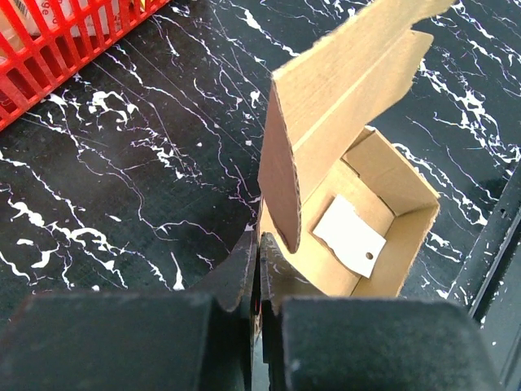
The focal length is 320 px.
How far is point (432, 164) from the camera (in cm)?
36.5
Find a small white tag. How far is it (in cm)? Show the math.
Position in the image: (356, 244)
Opposite edges: (325, 211), (374, 262)
Apparent span = sqrt((374 - 325)^2 + (262 - 211)^2) = 71 px
Physical span ≈ 6.7 cm
Depth = focal length * physical span / apparent span = 320 * 6.7 / 71 = 30.2 cm
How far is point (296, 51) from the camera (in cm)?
36.7
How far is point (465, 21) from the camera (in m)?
0.449
